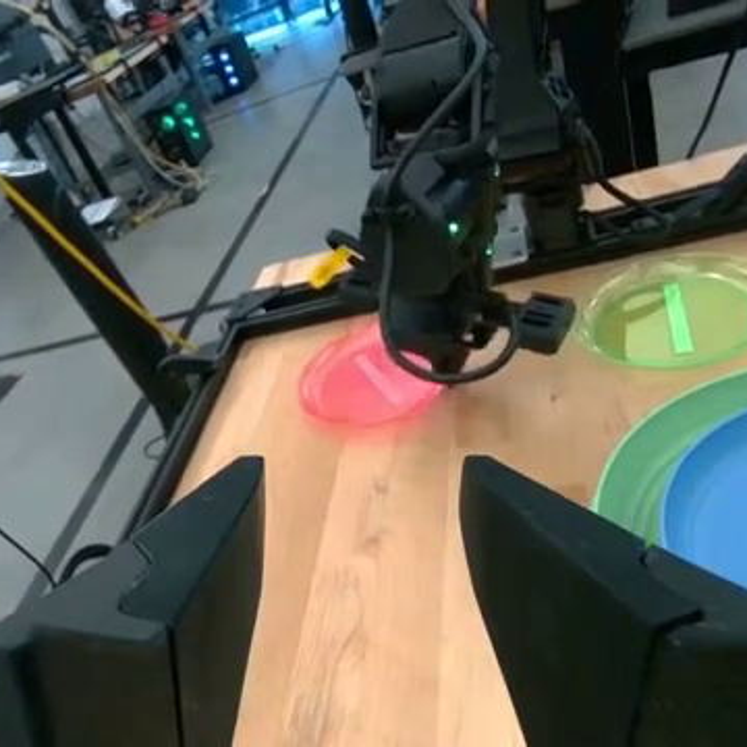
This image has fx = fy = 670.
Relative to the jaws, the side-to-side position of the green plate near column 652, row 449 is 20.4 cm to the right.
The forward offset of the green plate near column 652, row 449 from the gripper's fingertips along the gripper's axis is 27.8 cm.
